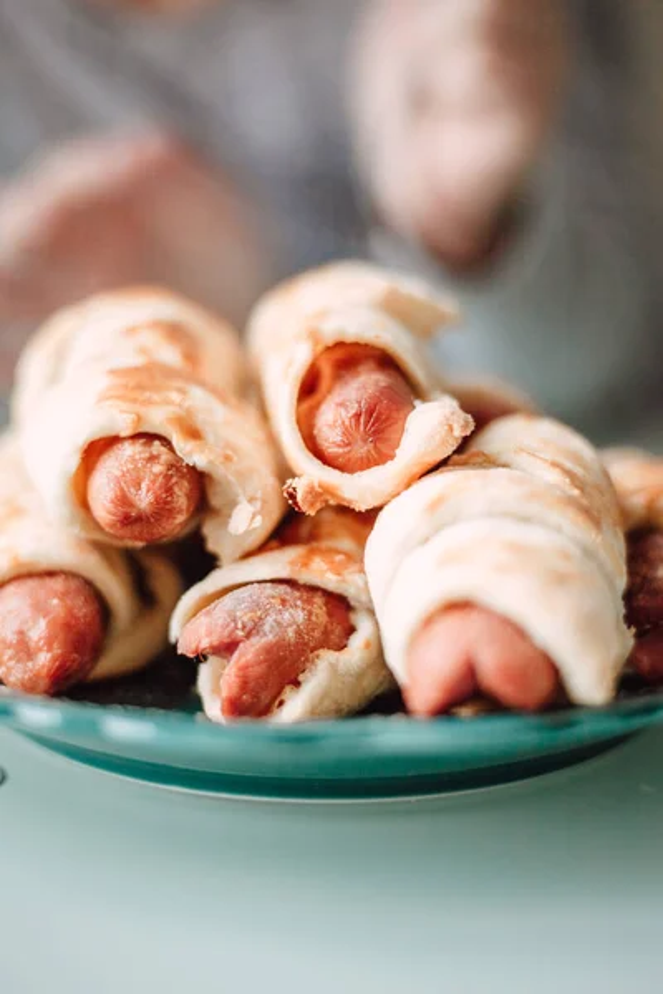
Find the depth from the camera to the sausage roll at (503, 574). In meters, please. 0.30 meters
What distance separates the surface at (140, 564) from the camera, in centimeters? 37 centimeters
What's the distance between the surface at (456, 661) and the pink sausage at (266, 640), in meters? 0.04 meters
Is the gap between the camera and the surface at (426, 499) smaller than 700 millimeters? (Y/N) Y
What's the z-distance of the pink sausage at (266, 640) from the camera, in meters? 0.32 meters
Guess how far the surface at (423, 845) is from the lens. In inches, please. 13 inches
